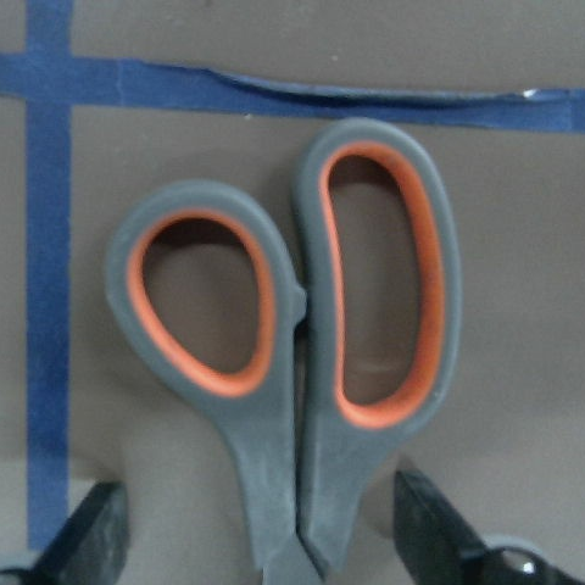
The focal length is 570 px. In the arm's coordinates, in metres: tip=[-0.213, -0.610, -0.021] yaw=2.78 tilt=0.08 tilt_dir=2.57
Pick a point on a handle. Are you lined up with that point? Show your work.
Handle: at (350, 435)
Where the gripper would land: (255, 497)
Offset right in the image ~ 0.019 m
Offset up in the image ~ 0.027 m
Image right, in the arm's axes = (cos(yaw), sin(yaw)) = (cos(2.78), sin(2.78)) = (-0.935, 0.354)
Image up, in the arm's axes = (-sin(yaw), cos(yaw)) = (-0.354, -0.935)
Move = offset right * image right + offset up * image up = 0.019 * (-0.935, 0.354) + 0.027 * (-0.354, -0.935) = (-0.027, -0.019) m
Target = tip + move = (-0.213, -0.610) + (-0.027, -0.019) = (-0.240, -0.629) m
Distance to move = sqrt((-0.027)**2 + (-0.019)**2) = 0.033 m
Lined up (within 0.02 m)? 0.033 >= 0.02, so no
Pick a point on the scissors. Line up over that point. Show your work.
Scissors: at (299, 527)
Where the gripper would land: (255, 497)
Offset right in the image ~ 0.007 m
Offset up in the image ~ 0.004 m
Image right, in the arm's axes = (cos(yaw), sin(yaw)) = (cos(2.78), sin(2.78)) = (-0.935, 0.354)
Image up, in the arm's axes = (-sin(yaw), cos(yaw)) = (-0.354, -0.935)
Move = offset right * image right + offset up * image up = 0.007 * (-0.935, 0.354) + 0.004 * (-0.354, -0.935) = (-0.008, -0.001) m
Target = tip + move = (-0.213, -0.610) + (-0.008, -0.001) = (-0.221, -0.611) m
Distance to move = sqrt((-0.008)**2 + (-0.001)**2) = 0.008 m
Already lined up (within 0.02 m)? 0.008 < 0.02, so yes
